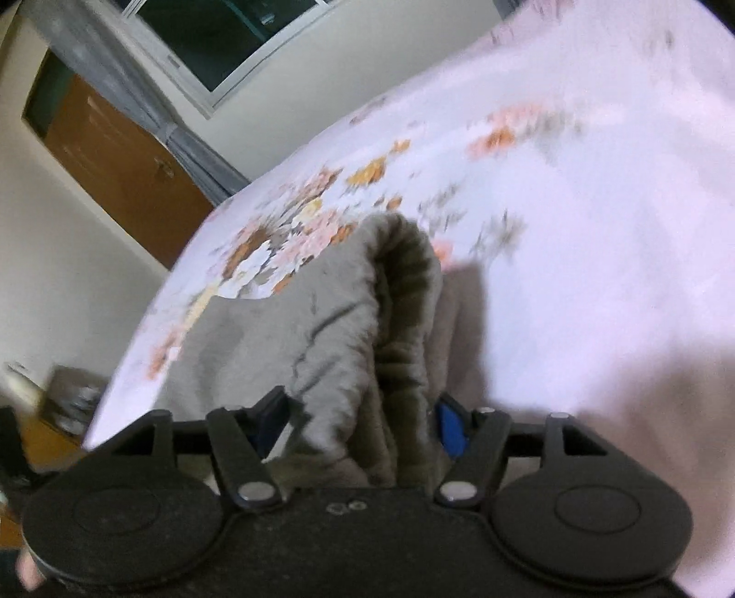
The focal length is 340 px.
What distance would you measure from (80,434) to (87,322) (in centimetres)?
85.4

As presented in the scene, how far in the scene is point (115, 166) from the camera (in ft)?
5.849

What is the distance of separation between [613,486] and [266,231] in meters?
0.652

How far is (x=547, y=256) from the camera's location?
0.205m

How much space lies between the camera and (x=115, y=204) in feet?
6.658

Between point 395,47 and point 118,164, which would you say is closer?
point 395,47

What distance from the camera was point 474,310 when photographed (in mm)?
222

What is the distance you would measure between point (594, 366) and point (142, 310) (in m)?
2.740

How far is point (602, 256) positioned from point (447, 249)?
13.0 cm

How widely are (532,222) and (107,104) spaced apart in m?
2.483

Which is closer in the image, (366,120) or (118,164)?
(366,120)

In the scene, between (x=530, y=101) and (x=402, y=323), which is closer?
(x=402, y=323)

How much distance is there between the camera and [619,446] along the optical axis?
0.380ft

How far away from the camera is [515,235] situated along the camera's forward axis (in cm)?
23.3

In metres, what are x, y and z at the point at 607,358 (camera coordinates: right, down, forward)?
(0.128, 0.022, 0.144)

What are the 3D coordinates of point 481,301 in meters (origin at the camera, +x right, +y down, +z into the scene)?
(0.082, -0.010, 0.223)

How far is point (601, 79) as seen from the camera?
0.254 metres

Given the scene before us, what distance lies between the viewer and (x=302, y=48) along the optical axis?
1.335 meters

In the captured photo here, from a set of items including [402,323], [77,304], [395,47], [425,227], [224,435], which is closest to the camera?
[224,435]

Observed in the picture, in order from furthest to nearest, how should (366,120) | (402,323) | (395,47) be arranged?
1. (395,47)
2. (366,120)
3. (402,323)

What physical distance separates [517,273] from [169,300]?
35.38 inches

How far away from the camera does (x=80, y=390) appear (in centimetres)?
148.1

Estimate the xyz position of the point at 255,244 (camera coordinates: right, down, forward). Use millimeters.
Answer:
(-196, -133, 617)
